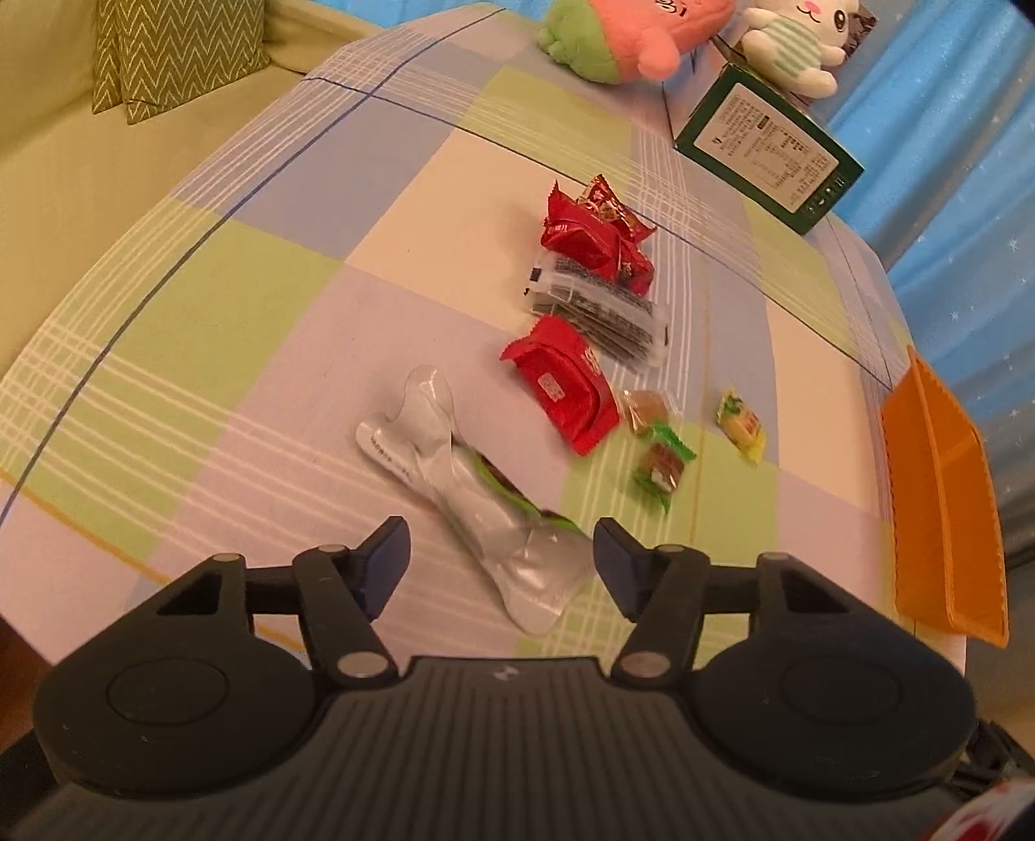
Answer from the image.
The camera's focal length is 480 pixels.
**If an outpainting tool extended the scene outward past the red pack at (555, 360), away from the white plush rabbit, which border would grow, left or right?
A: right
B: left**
B

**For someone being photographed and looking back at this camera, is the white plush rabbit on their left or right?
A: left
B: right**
A

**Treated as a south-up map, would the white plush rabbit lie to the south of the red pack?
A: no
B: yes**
B

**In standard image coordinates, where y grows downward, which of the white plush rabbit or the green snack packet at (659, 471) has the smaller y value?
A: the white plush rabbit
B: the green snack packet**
A

